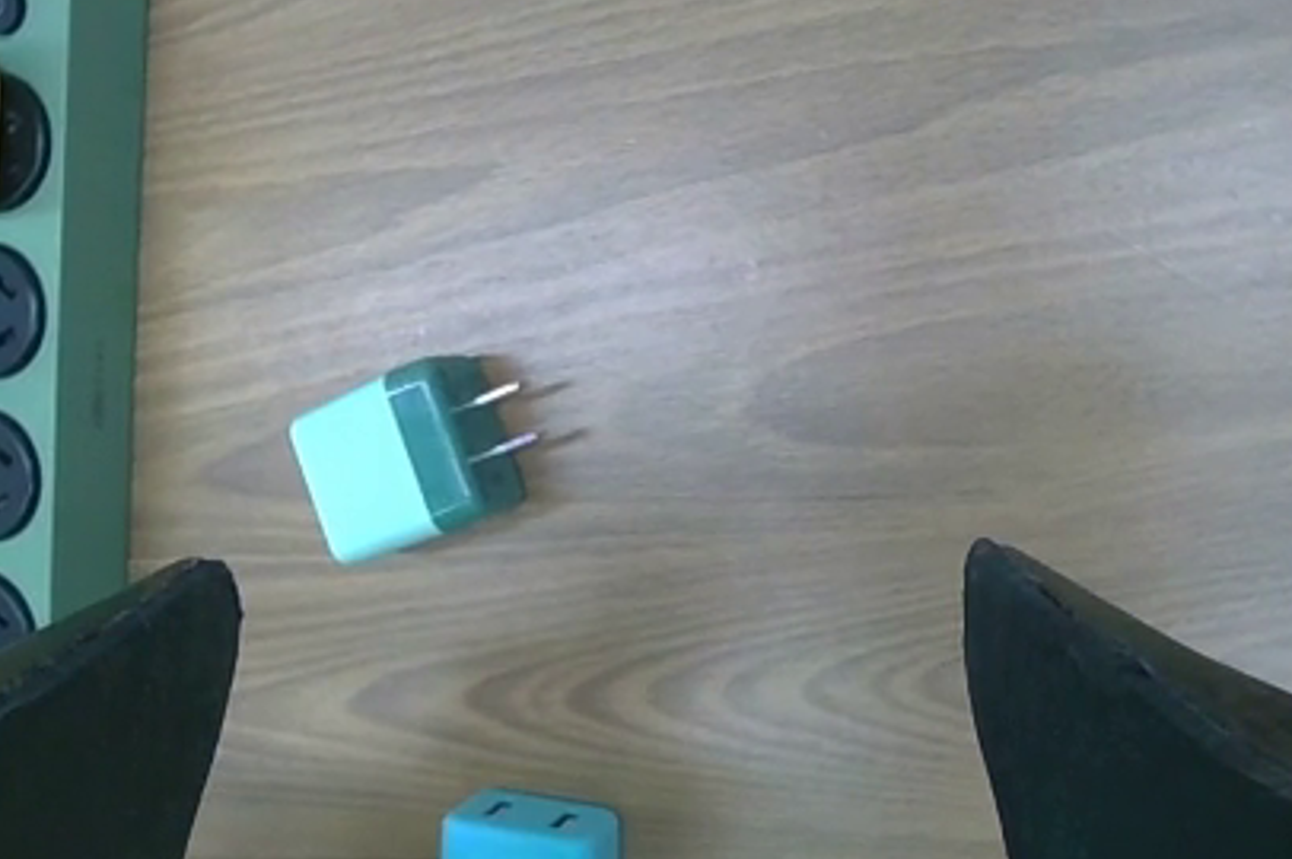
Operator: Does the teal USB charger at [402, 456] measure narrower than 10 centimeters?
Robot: Yes.
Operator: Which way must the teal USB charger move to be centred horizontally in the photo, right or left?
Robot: right
